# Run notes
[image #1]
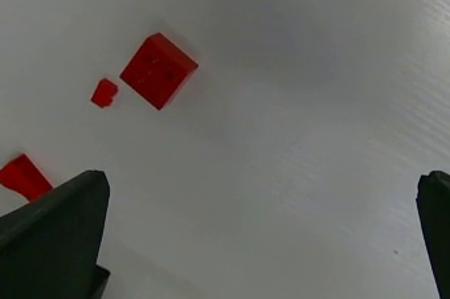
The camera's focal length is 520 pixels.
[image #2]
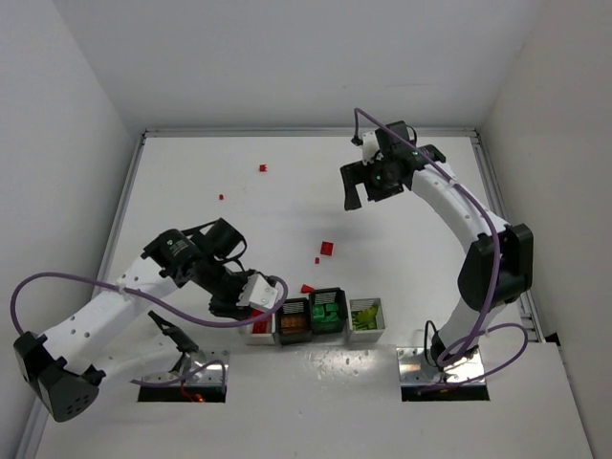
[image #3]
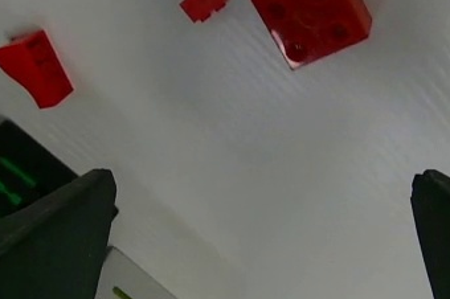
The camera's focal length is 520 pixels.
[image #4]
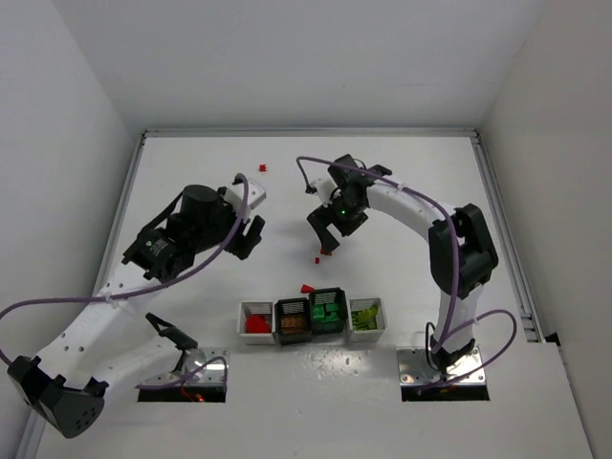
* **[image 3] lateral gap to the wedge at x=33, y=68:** 4 in to the left
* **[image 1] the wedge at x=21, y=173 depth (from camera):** 14 in
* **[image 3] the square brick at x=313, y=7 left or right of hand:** Right
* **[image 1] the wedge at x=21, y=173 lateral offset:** 6 in to the left
